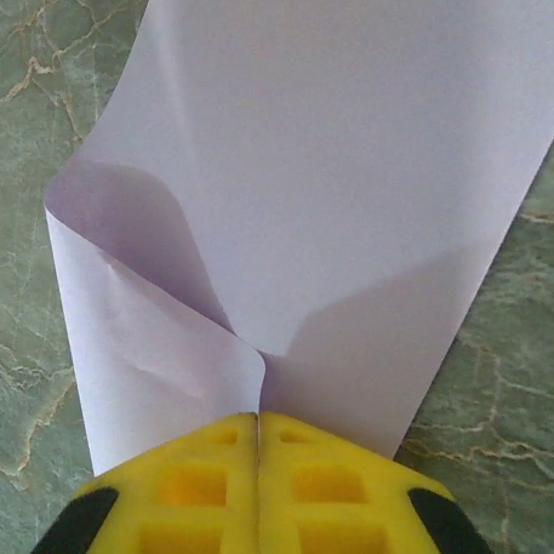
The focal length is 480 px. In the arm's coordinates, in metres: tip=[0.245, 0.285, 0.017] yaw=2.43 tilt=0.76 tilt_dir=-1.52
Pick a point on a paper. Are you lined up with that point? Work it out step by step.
Paper: pixel (307, 165)
Going straight down, the gripper lands at: (270, 434)
Gap right in the picture ≈ 0.010 m
Gap up in the picture ≈ 0.053 m
Picture right, in the arm's axes = (cos(yaw), sin(yaw)) = (cos(2.43), sin(2.43)) = (-0.757, 0.653)
Picture up, in the arm's axes = (-sin(yaw), cos(yaw)) = (-0.653, -0.757)
Move = gap right × picture right + gap up × picture up = 0.010 × (-0.757, 0.653) + 0.053 × (-0.653, -0.757) = (-0.042, -0.034) m
Goal = tip + move = (0.245, 0.285) + (-0.042, -0.034) = (0.203, 0.251) m
Distance to move = √((-0.042)² + (-0.034)²) = 0.054 m
Lined up (within 0.02 m)? 0.054 ≥ 0.02, so no
